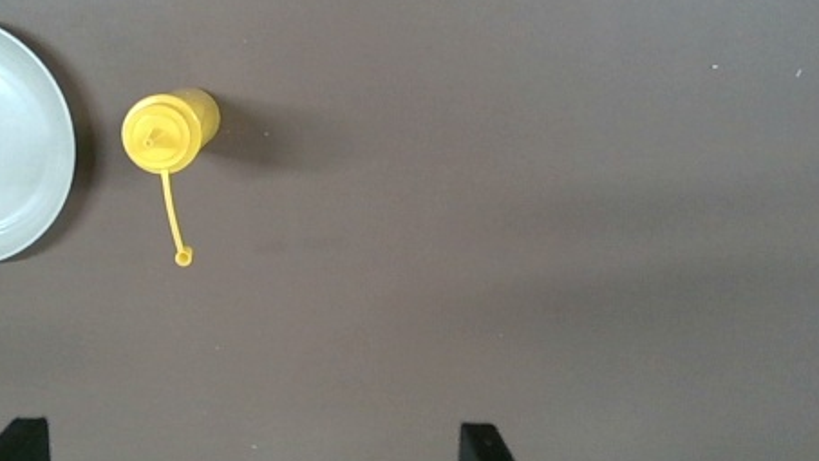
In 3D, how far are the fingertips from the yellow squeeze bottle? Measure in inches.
roughly 10.8 inches
